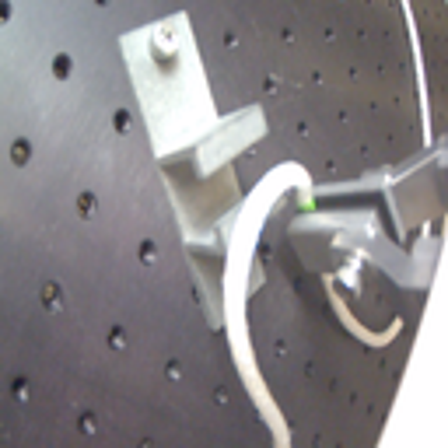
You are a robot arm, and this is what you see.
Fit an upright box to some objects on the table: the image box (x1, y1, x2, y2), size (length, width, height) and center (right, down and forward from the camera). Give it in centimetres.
1. silver metal bracket: [119, 10, 270, 332]; [8.3, 2.9, 2.7]; [-0.3, -1.4, 12.0] cm

